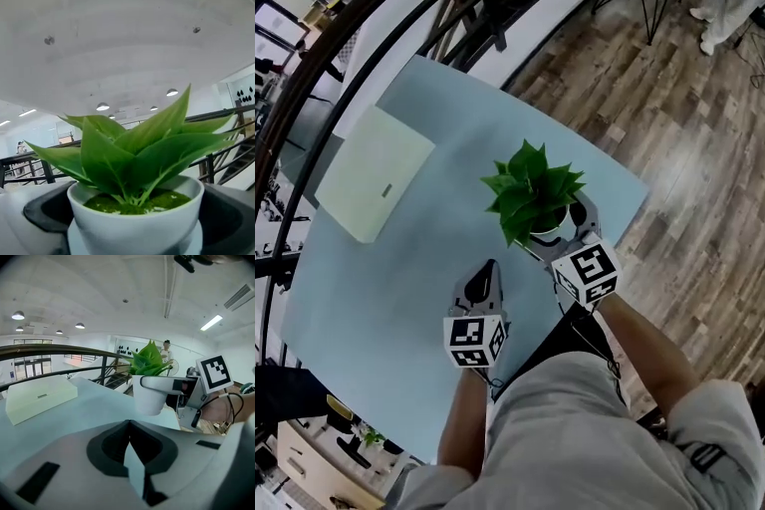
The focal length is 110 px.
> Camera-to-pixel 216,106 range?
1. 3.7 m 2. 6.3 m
1
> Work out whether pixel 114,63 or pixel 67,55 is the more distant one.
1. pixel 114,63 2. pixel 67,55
1
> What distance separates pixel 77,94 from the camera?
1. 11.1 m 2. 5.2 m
2
